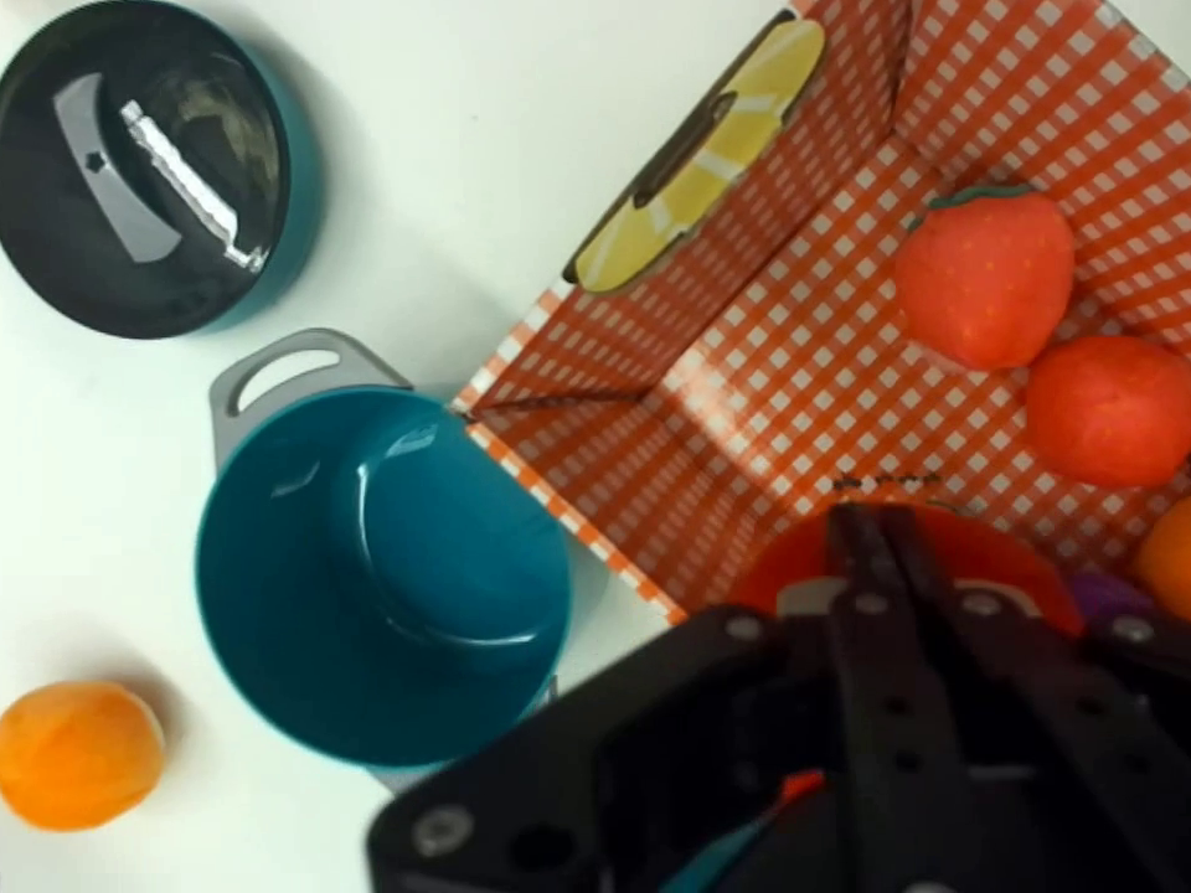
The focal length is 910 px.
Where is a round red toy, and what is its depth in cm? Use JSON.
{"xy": [1113, 388], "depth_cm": 26.7}
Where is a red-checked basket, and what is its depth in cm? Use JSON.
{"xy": [700, 392], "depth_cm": 32.3}
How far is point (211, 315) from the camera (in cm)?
31.3
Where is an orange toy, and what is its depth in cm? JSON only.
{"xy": [77, 736], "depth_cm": 32.8}
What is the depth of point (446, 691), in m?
0.320
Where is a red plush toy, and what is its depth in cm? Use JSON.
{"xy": [980, 268], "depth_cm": 26.2}
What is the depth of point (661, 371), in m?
0.317
